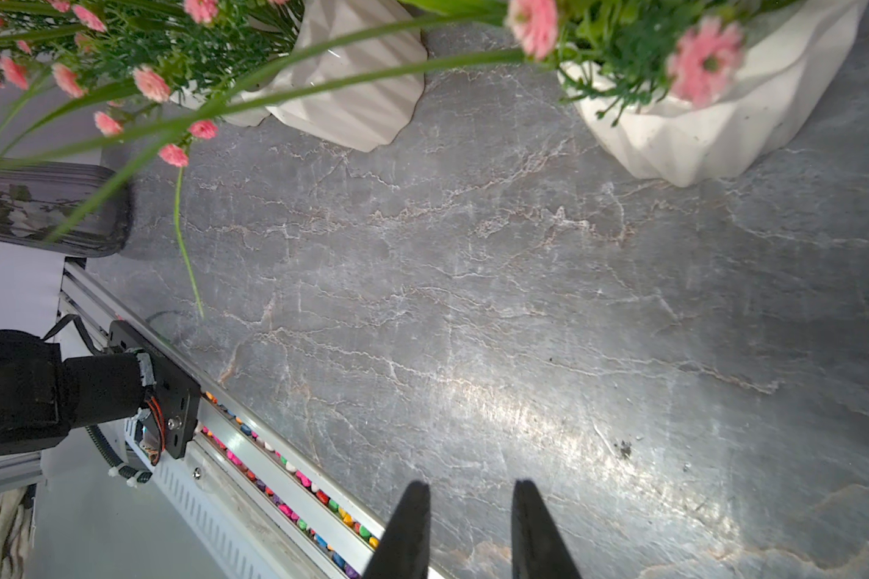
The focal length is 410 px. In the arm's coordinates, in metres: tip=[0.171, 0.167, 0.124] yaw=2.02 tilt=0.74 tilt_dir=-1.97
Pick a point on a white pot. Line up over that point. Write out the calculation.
White pot: at (677, 143)
Going straight down, the gripper lands at: (596, 405)
Error right in the picture: about 0.041 m
Error up in the picture: about 0.090 m
Picture right, in the arm's axes = (cos(yaw), sin(yaw)) = (cos(2.02), sin(2.02)) = (-0.434, 0.901)
Picture up, in the arm's axes = (-sin(yaw), cos(yaw)) = (-0.901, -0.434)
Move = error right * picture right + error up * picture up = 0.041 * (-0.434, 0.901) + 0.090 * (-0.901, -0.434) = (-0.099, -0.002) m
Goal = tip + move = (0.171, 0.167) + (-0.099, -0.002) = (0.072, 0.165) m
Distance to move = sqrt((-0.099)^2 + (-0.002)^2) = 0.099 m
Already lined up (within 0.02 m)? 0.099 >= 0.02, so no
